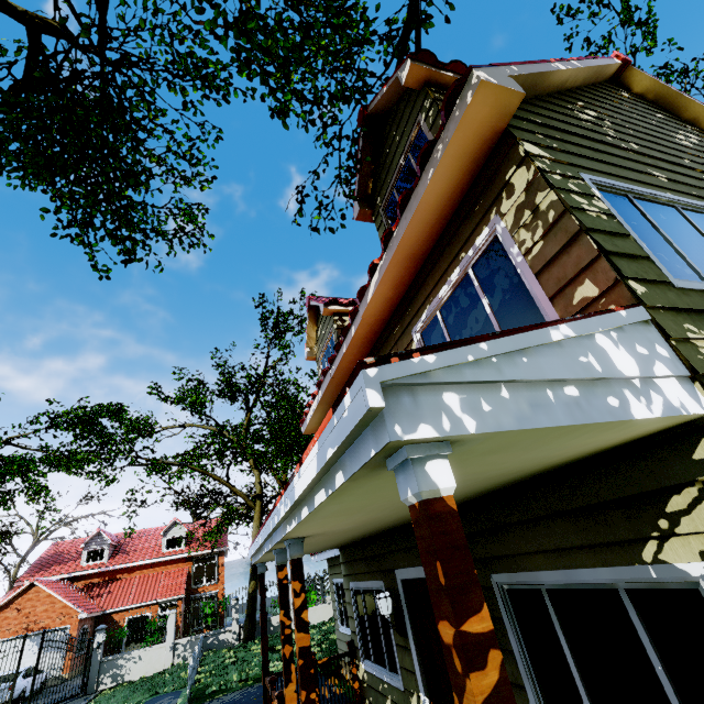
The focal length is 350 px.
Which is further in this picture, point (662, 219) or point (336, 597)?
point (336, 597)

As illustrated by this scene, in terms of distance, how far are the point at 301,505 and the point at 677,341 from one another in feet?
8.91

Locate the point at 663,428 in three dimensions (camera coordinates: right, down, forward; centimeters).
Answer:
(184, 45, 207)

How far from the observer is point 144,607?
27.5 m

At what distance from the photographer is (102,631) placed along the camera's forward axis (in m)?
18.1

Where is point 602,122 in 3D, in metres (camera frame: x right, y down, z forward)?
(3.19, -2.92, 4.49)

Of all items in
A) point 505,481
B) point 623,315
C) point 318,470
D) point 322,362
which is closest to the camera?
point 318,470

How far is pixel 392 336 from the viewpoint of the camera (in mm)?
5660

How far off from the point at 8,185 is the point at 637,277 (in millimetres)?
15300

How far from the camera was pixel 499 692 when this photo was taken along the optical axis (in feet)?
3.39

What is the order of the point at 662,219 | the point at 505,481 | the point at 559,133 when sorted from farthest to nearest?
1. the point at 559,133
2. the point at 662,219
3. the point at 505,481

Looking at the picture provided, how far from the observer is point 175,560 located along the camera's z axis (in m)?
31.3

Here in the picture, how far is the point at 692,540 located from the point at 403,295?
3.98 meters

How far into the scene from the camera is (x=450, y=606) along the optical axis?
3.68ft

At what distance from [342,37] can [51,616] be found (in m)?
34.6

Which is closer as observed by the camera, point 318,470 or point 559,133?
point 318,470

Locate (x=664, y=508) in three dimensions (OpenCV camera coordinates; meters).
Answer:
(1.90, 0.95, 2.14)

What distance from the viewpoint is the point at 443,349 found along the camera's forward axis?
5.02 ft

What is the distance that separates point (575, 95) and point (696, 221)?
2.60m

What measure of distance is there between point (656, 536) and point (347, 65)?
24.1ft

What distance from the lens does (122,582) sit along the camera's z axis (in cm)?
2934

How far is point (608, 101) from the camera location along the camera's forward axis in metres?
5.30
